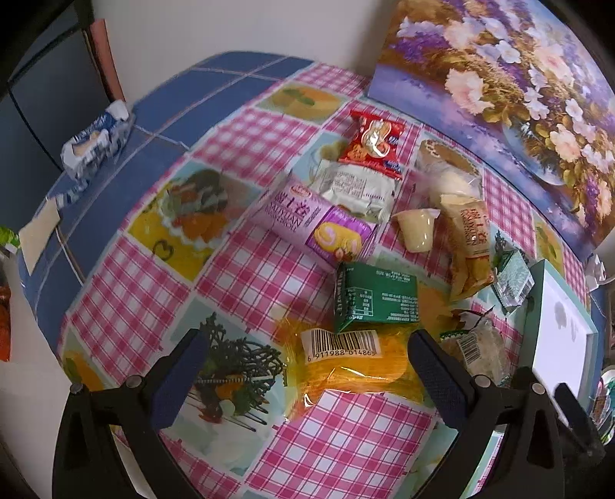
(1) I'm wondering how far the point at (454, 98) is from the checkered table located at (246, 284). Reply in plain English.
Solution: They're about 41 cm apart.
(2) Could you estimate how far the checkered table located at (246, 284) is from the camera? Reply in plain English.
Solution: Maybe 20 cm.
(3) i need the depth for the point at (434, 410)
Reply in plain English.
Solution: Close to 16 cm.
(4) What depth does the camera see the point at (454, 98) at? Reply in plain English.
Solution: Looks like 25 cm.
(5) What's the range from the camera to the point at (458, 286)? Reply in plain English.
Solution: It's 19 cm away.
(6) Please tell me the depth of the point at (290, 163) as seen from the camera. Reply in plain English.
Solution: Depth: 25 cm.
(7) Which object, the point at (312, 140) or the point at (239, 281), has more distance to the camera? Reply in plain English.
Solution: The point at (312, 140) lies farther out.
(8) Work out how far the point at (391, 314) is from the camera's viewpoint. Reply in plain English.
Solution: 16 cm, roughly.
